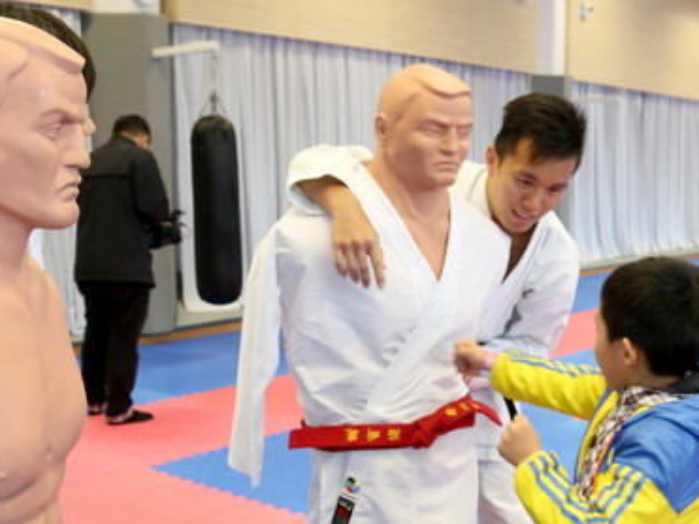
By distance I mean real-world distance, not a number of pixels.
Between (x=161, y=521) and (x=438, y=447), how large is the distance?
211 centimetres

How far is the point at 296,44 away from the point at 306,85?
33 cm

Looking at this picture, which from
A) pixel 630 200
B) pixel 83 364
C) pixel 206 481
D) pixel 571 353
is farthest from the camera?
pixel 630 200

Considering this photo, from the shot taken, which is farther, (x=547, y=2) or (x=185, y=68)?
(x=547, y=2)

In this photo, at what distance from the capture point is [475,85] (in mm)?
10272

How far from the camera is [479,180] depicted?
2.36 meters

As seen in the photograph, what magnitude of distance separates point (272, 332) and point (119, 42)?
544 cm

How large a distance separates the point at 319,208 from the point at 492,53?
8672 mm

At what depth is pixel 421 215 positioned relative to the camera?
6.27ft

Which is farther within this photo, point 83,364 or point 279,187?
point 279,187

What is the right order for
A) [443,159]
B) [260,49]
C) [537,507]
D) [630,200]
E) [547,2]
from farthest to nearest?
[630,200] → [547,2] → [260,49] → [443,159] → [537,507]

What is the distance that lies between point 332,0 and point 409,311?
694 centimetres

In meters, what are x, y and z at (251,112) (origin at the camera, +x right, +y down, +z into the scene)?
(-0.74, -1.14, 8.08)

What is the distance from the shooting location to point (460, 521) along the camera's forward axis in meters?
1.89

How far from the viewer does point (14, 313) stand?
1.13m

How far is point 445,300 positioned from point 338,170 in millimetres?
311

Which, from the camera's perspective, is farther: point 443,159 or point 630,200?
point 630,200

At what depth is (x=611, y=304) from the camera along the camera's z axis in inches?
61.4

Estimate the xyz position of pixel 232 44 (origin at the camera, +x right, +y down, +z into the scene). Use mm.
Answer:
(-857, -1611, 7876)

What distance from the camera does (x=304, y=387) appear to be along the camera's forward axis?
1.89 m

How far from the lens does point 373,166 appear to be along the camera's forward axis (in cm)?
197

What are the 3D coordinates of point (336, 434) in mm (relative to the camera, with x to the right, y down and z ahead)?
(-24, 309, 1833)

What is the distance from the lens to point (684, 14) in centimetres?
1339
